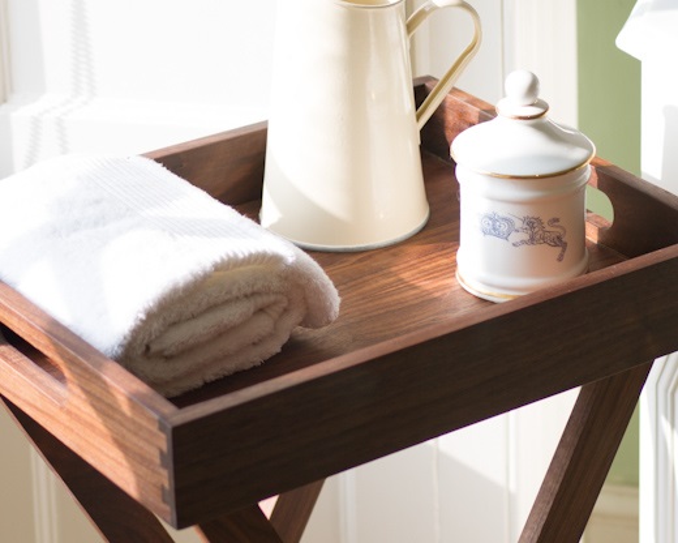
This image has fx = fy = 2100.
Q: Say the depth of the jar lid knob. I need it in m. A rough figure will do. Format: JSON
A: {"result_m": 1.4}
Q: For my lab report, what is the width of the jar lid? I need it in m. A rough figure will do. Format: JSON
A: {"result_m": 0.1}
Q: Would a 0.011 m slot accommodate the jar lid knob widthwise? Format: JSON
A: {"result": false}
Q: Is the breadth of the white ceramic jar smaller than 0.1 m? Format: JSON
A: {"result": true}
